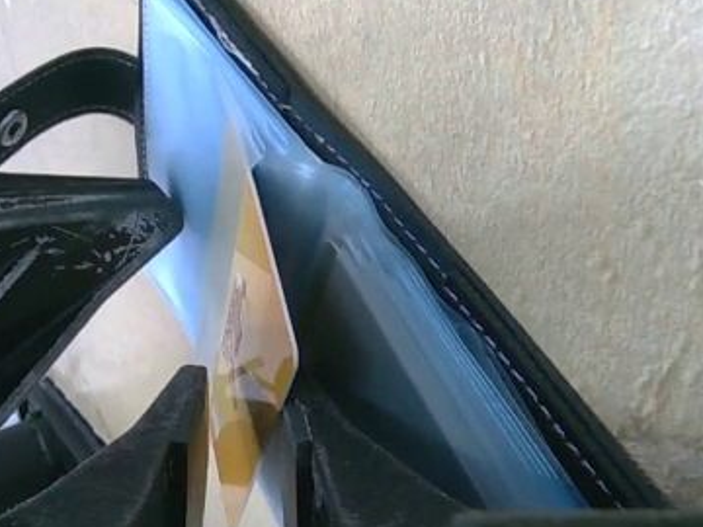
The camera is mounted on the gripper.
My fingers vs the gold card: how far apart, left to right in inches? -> That's 0.1 inches right.
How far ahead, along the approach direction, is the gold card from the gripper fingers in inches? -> 0.2 inches forward.
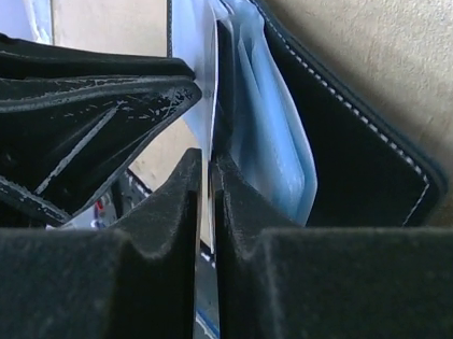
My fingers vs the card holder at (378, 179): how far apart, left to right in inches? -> That's 2.0 inches right.
